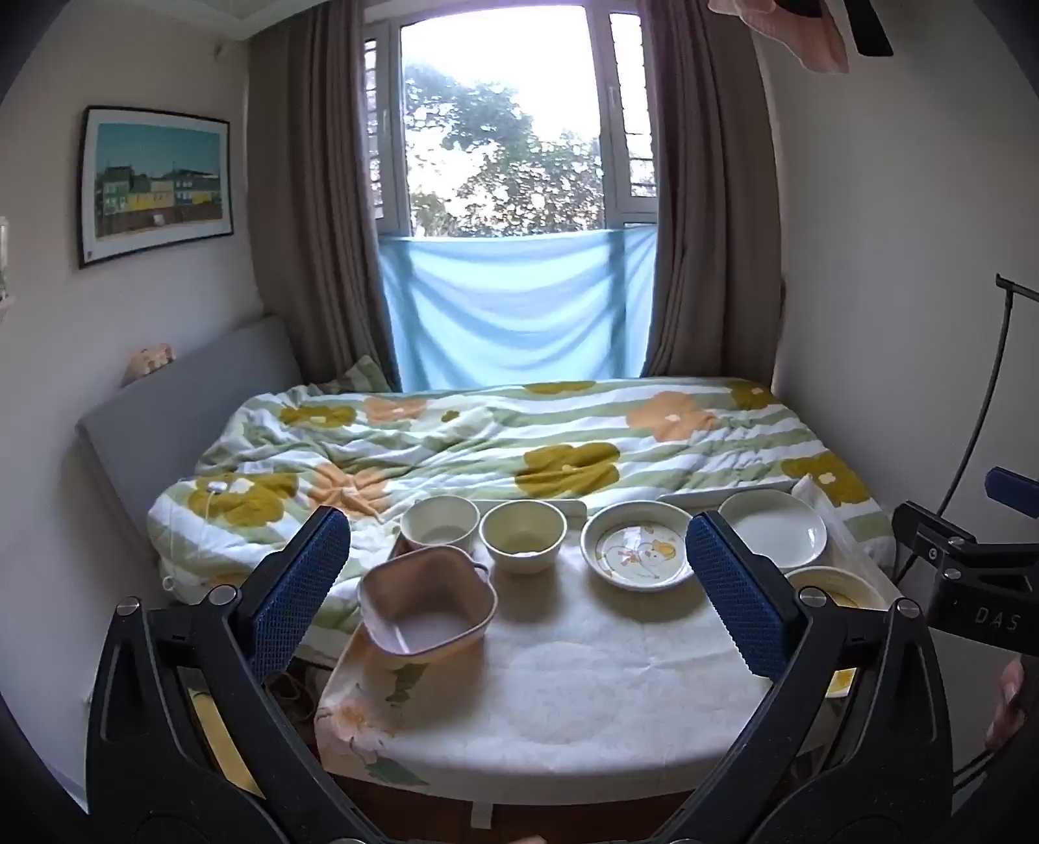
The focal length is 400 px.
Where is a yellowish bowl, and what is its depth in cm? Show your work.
Pixel: (523, 533)
Opposite edges: (479, 537), (564, 537)
Apparent size = 564 - 479 = 85 px
True size ≈ 11.9 cm
Depth = focal length × true size / apparent size = 400 × 11.9 / 85 = 56.0 cm
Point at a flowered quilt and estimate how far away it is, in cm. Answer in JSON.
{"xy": [494, 442], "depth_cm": 123.5}
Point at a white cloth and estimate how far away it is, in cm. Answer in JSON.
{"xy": [585, 669], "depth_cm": 37.5}
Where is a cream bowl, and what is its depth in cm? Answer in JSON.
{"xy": [440, 521], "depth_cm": 61.1}
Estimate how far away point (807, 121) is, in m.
1.02
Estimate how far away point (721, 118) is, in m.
1.32
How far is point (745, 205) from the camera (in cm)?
144.1
